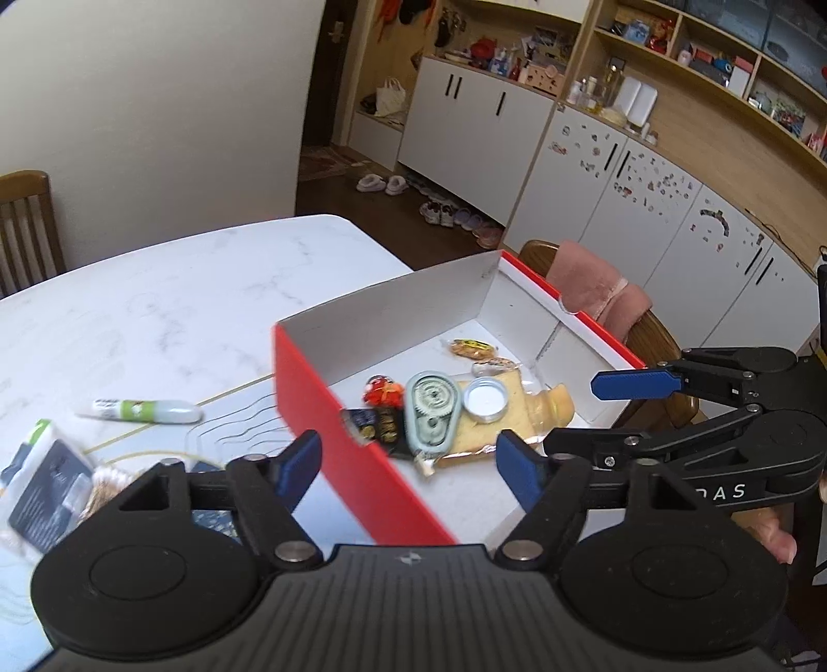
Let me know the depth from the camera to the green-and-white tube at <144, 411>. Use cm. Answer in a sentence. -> In camera coordinates, the green-and-white tube at <144, 411> has a depth of 28.3 cm.
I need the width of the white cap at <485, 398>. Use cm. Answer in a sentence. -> A grasp on the white cap at <485, 398> requires a jaw opening of about 4.1 cm.
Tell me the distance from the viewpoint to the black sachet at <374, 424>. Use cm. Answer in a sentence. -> The range from the camera to the black sachet at <374, 424> is 31.5 cm.
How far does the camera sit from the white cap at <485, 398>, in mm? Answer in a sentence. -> The camera sees the white cap at <485, 398> at a depth of 337 mm.
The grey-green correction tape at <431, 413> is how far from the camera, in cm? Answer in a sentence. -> From where the picture was taken, the grey-green correction tape at <431, 413> is about 32.4 cm away.
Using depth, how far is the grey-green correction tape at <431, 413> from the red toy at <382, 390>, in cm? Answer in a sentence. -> Between the grey-green correction tape at <431, 413> and the red toy at <382, 390>, the distance is 5.8 cm.
